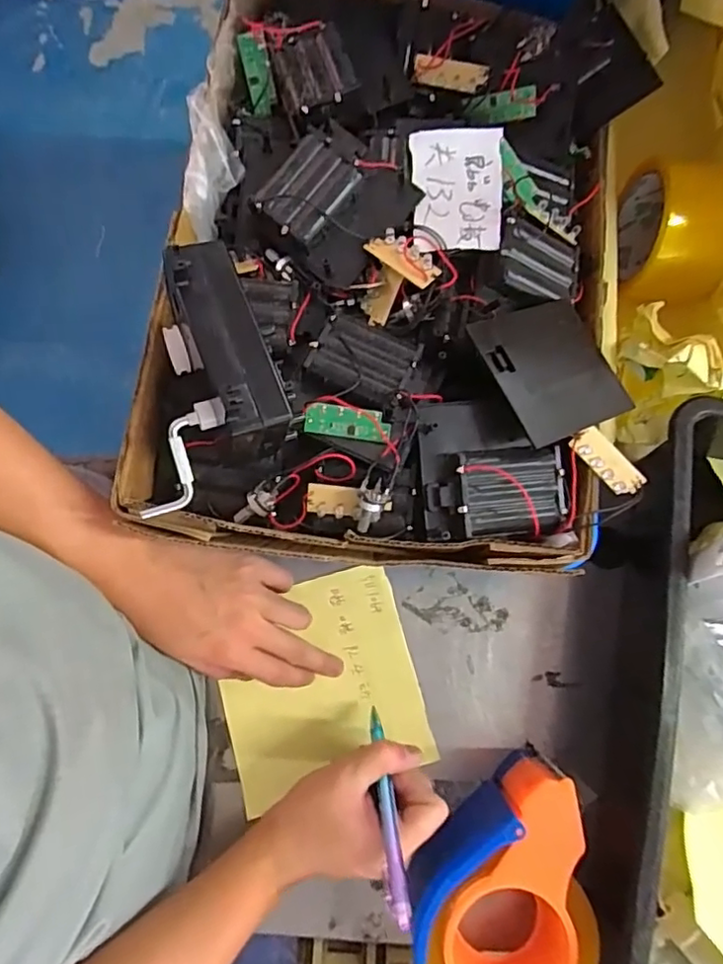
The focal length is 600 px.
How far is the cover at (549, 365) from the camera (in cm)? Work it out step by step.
Edge pixels: (504, 311), (575, 434)
Real span across the line of sight ≈ 8.0 cm
Span in pixels = √((575 − 504)² + (434 − 311)²) = 142 px
Depth = focal length × real span ÷ span in pixels = 600 × 8.0 ÷ 142 = 33.8 cm
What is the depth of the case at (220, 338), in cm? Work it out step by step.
Edge pixels: (185, 245), (262, 430)
Real span across the line of sight ≈ 9.4 cm
Span in pixels = √((262 − 185)² + (430 − 245)²) = 200 px
Depth = focal length × real span ÷ span in pixels = 600 × 9.4 ÷ 200 = 28.2 cm
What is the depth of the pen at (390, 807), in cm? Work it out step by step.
Edge pixels: (373, 707), (403, 931)
Real span across the line of sight ≈ 13.9 cm
Span in pixels = √((403 − 373)² + (931 − 707)²) = 226 px
Depth = focal length × real span ÷ span in pixels = 600 × 13.9 ÷ 226 = 36.9 cm
